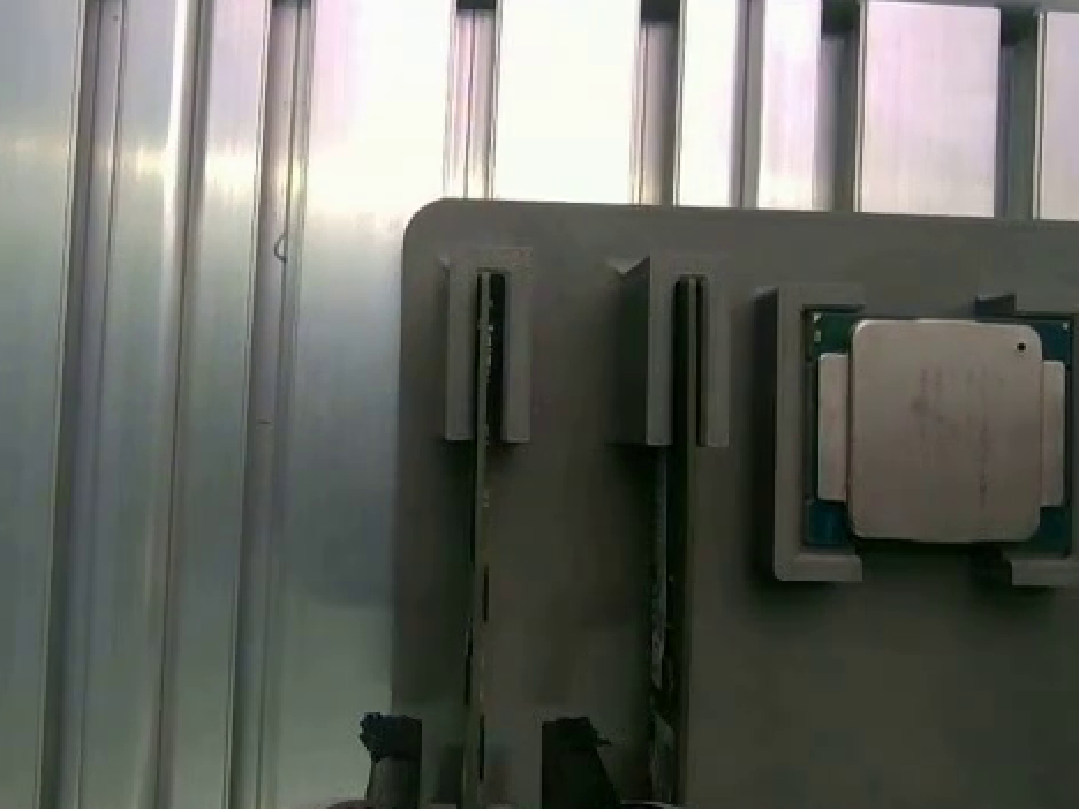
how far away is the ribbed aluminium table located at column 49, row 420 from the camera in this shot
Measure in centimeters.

19.1cm

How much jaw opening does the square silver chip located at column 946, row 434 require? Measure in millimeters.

38mm

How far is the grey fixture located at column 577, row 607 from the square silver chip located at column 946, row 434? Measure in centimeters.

7.9cm

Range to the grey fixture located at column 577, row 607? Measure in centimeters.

18.4cm

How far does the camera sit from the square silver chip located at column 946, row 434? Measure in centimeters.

17.3cm

